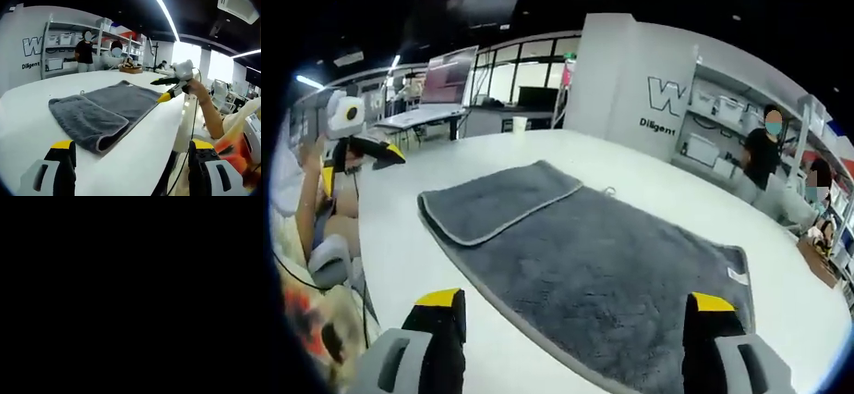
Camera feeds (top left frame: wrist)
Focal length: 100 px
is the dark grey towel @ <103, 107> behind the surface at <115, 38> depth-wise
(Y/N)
N

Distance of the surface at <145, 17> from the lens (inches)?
113.3 inches

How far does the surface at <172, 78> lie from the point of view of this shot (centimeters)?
39.0 centimeters

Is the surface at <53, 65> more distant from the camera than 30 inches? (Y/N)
Y

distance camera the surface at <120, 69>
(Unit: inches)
58.8 inches

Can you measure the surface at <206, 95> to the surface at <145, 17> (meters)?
4.098 meters

